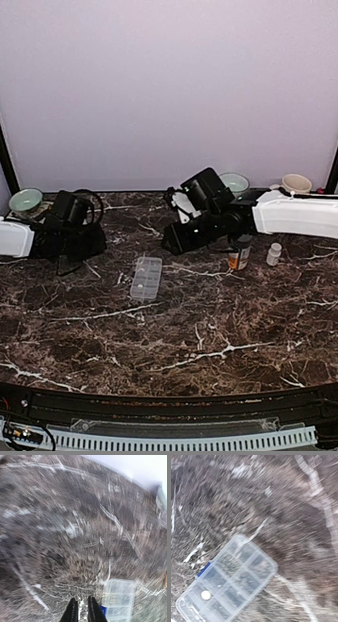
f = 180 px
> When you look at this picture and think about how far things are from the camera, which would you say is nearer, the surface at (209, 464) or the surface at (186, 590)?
The surface at (186, 590).
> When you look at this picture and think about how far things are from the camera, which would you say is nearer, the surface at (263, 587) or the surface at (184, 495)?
The surface at (263, 587).
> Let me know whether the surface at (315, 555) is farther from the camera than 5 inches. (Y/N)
Y.
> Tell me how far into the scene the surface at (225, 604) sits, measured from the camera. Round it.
Approx. 8 inches.
